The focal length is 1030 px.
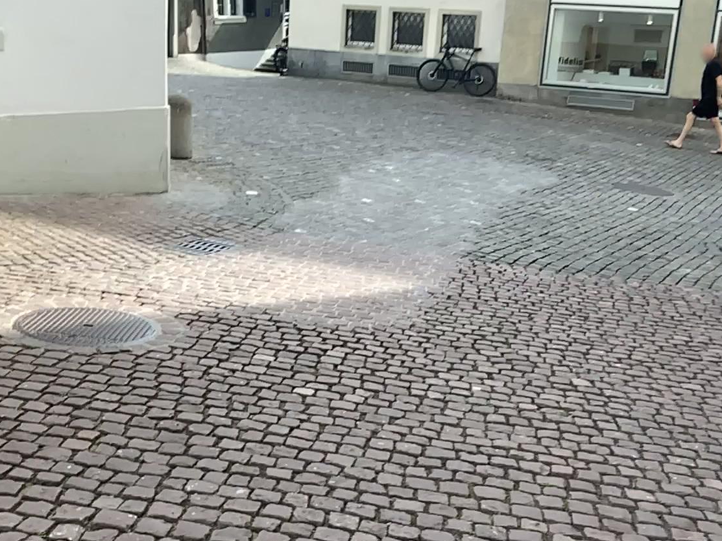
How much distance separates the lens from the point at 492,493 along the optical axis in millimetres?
3514

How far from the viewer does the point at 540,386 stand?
4.78 metres

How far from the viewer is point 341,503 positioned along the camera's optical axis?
329 cm

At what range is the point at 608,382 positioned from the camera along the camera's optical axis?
16.4 ft

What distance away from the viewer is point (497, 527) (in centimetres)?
325

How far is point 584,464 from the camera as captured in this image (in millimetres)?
3887

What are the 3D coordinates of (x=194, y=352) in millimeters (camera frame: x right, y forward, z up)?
(-765, 4724, -381)

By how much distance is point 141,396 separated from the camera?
406 cm

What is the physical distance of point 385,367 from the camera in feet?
15.8

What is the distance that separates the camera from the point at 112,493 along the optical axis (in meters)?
3.16
